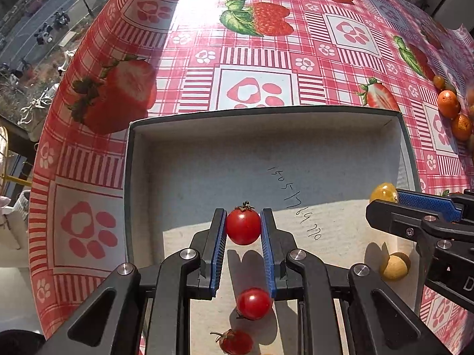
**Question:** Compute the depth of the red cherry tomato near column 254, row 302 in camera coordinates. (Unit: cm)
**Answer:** 10.5

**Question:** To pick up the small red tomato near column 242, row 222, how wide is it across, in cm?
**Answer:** 2.0

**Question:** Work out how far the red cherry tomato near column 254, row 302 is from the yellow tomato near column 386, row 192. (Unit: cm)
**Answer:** 11.2

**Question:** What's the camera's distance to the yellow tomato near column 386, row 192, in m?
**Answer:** 0.116

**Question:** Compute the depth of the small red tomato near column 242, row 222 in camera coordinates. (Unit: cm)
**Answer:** 10.6

